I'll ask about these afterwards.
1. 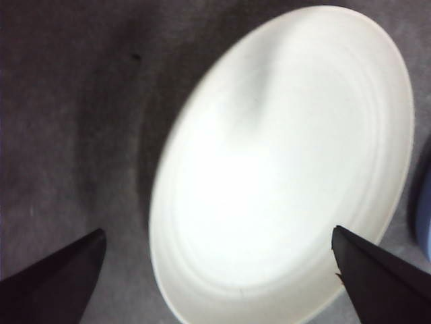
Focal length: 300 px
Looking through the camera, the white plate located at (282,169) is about 200 mm away.
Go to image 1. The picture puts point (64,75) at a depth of 126 mm.
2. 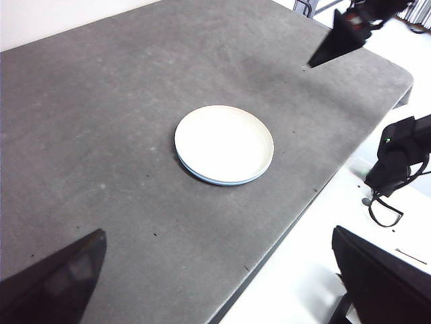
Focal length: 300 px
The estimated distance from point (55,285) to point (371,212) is 596 mm.
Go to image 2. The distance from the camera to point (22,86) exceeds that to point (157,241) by 183 mm.
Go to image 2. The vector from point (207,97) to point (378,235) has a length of 467 mm.
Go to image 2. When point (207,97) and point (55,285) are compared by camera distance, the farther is point (207,97).
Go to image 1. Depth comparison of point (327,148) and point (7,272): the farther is point (327,148).
